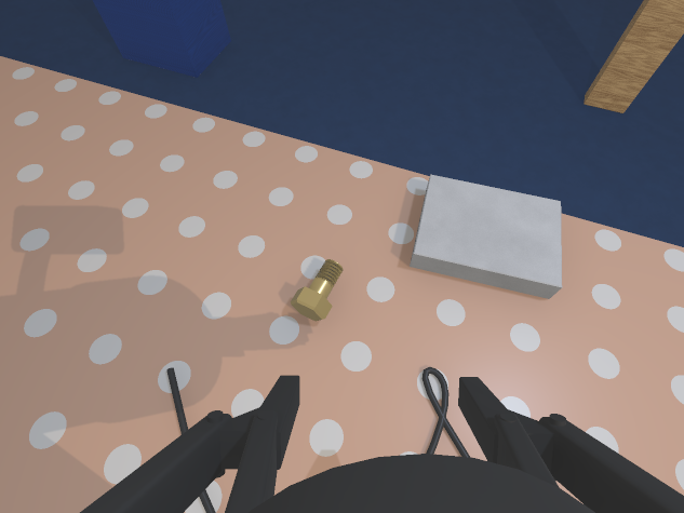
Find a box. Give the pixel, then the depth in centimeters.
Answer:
(490,237), 29.0 centimeters

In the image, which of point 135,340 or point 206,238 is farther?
point 206,238

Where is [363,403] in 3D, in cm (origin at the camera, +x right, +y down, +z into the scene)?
(1.5, 9.8, 25.0)

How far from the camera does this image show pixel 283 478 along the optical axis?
0.753 feet

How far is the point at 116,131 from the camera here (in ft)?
1.26

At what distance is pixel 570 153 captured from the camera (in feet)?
4.22

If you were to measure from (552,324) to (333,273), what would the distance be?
168 millimetres

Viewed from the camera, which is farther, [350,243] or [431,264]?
[350,243]

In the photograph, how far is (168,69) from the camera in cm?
152.6

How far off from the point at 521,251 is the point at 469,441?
142mm

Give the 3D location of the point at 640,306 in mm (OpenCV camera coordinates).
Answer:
(231, 39, 282)

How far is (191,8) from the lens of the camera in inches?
53.92

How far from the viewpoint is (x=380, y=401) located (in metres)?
0.25

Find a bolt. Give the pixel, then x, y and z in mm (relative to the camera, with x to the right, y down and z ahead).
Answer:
(318, 292), at (-16, 26, 270)

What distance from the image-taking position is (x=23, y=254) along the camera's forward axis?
0.31m

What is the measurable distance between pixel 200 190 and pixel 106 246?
8.7 cm

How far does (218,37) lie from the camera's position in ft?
5.07

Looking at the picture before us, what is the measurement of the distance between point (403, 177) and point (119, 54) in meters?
1.73
